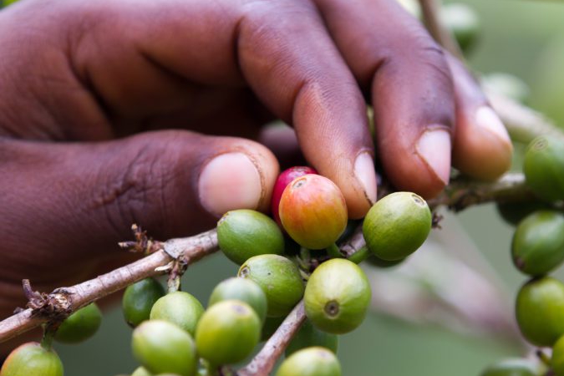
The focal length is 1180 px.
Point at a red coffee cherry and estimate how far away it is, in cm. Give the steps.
Pixel: (313, 211)
Edge pixels: (301, 176), (326, 246)
Size in pixels = √((326 − 301)² + (246 − 176)²) = 74 px
True size ≈ 1.5 cm
Distance = focal length × true size ÷ size in pixels = 1180 × 1.5 ÷ 74 = 23.9 cm
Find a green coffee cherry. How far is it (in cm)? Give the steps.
Pixel: (337, 297)
Edge pixels: (332, 332), (342, 259)
Size in pixels = √((342 − 332)² + (332 − 259)²) = 74 px
True size ≈ 1.5 cm
Distance = focal length × true size ÷ size in pixels = 1180 × 1.5 ÷ 74 = 23.9 cm
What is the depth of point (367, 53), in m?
0.29
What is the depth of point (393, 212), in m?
0.24
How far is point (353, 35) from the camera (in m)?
0.29
